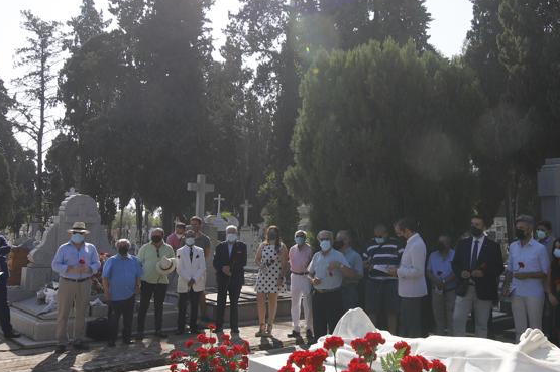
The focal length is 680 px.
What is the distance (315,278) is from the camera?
967 centimetres

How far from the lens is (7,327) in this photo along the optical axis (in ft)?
36.3

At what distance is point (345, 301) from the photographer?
391 inches

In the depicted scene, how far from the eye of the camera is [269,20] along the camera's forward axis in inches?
1107

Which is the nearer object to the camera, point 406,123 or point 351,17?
point 406,123

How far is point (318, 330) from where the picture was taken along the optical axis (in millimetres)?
9764

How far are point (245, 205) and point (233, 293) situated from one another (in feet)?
63.2

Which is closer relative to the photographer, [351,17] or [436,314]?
[436,314]

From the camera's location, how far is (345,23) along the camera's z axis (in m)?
24.2

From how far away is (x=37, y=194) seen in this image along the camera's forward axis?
40.8 metres

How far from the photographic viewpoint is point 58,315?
32.9 ft

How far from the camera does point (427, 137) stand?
41.8 feet

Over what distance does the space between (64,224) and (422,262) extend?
857 centimetres

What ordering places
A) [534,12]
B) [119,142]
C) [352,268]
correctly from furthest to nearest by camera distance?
[119,142]
[534,12]
[352,268]

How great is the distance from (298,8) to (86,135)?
12.2 meters

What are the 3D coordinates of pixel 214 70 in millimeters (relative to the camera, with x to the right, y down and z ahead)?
(-3102, -5708, 33348)

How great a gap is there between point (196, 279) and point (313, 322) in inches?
80.1

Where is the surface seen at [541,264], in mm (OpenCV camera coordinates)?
(3187, 953, 8025)

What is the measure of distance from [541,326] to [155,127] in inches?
961

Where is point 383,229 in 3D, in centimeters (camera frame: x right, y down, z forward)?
(157, 63, 1000)

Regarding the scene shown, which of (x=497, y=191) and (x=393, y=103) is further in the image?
(x=497, y=191)

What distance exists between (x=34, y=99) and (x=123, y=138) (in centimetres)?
1246

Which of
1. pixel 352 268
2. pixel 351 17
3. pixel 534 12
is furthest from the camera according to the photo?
pixel 351 17
